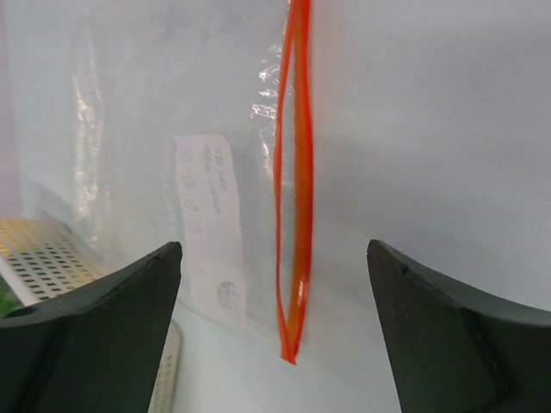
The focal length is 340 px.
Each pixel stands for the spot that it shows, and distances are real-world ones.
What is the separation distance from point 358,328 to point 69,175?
38.4 centimetres

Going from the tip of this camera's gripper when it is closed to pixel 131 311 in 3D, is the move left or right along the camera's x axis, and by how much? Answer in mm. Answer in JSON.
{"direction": "left", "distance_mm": 41}

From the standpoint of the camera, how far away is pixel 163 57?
280mm

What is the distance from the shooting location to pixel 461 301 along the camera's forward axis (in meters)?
0.08

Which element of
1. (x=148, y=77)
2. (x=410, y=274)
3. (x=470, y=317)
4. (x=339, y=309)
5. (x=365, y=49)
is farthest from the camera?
(x=148, y=77)

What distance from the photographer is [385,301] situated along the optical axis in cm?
12.7

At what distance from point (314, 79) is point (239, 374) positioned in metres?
0.25

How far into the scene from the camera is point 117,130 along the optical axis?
33.6cm

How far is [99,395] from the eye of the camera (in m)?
0.08

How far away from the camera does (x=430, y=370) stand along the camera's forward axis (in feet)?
0.29

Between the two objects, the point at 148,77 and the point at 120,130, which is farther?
the point at 120,130

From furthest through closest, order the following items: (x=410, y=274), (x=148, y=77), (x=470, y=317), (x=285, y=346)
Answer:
(x=148, y=77)
(x=285, y=346)
(x=410, y=274)
(x=470, y=317)

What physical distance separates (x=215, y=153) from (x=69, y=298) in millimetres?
192

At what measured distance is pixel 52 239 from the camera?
0.40 m

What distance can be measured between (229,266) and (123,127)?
0.583ft

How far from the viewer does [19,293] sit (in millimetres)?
275

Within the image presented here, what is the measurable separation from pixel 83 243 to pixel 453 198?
0.42m

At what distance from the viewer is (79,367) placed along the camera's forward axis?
0.238 feet

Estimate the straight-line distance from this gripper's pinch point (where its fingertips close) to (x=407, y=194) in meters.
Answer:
0.09

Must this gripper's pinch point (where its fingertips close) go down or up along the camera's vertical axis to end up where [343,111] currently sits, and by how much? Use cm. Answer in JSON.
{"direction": "up", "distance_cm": 7.6}

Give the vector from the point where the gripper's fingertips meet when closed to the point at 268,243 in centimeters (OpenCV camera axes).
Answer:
(-0.6, 0.8, 10.2)

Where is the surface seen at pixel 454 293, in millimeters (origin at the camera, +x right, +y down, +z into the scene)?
(46, 22, 87)

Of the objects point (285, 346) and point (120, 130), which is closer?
point (285, 346)

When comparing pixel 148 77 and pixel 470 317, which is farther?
pixel 148 77

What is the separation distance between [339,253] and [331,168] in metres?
0.06

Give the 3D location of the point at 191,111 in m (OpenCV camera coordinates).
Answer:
(-0.070, -0.079, 0.272)

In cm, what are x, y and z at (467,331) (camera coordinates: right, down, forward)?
(4.1, 2.7, 7.2)
